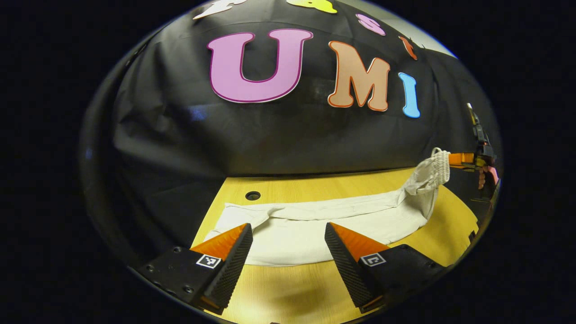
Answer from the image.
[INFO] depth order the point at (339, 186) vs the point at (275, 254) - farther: The point at (339, 186).
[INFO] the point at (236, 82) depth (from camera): 330 millimetres.
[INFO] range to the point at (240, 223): 353 millimetres.
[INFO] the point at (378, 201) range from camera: 404 millimetres.
